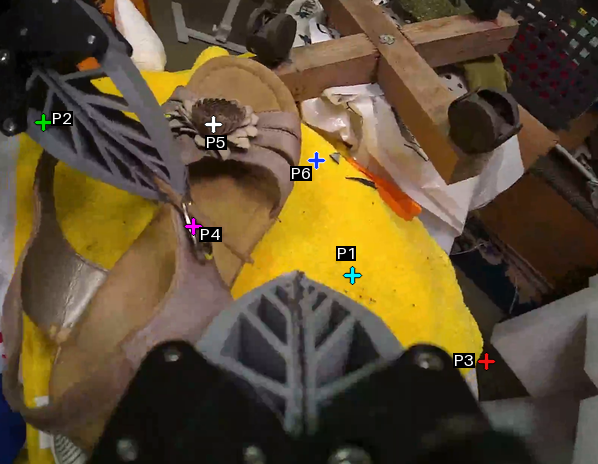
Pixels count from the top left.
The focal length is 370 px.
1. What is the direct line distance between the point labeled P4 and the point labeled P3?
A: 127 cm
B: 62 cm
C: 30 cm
A
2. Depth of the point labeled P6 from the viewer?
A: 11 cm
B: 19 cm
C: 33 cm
C
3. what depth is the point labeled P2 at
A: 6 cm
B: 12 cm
B
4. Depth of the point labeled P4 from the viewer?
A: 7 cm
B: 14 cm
B
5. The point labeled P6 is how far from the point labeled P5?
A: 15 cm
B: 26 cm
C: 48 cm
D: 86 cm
A
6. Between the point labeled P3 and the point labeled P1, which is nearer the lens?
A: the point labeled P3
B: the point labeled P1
B
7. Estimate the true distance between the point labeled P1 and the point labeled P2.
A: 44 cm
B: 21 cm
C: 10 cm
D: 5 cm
B
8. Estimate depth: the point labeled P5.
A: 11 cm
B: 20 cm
B
